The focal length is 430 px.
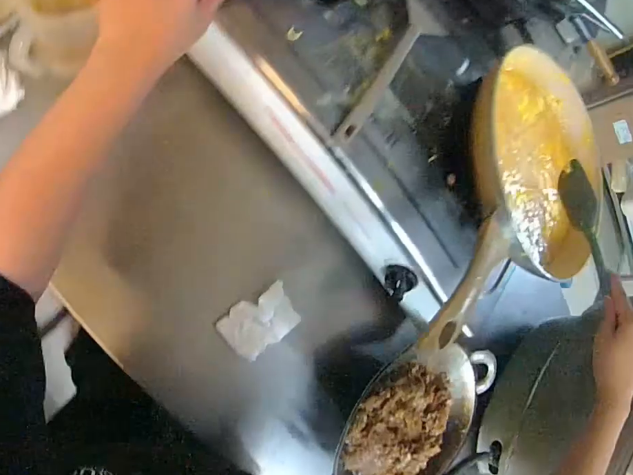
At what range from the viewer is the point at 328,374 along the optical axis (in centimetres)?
59.8

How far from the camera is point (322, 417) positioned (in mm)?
580

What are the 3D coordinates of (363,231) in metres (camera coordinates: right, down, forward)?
(0.059, -0.007, 0.525)

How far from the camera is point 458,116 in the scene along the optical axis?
554 millimetres

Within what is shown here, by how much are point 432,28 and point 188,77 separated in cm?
35.2

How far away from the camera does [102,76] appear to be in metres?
0.239

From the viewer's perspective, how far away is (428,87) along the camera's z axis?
539mm

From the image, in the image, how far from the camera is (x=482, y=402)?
2.390 ft

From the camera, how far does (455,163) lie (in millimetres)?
541

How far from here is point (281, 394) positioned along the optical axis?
1.897 feet

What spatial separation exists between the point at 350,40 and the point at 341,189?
0.592ft

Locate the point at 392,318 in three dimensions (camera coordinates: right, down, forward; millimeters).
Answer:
(121, 126, 644)

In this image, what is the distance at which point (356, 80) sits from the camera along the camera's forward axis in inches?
18.52

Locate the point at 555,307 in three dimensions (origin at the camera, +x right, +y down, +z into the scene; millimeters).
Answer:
(572, 181, 875)
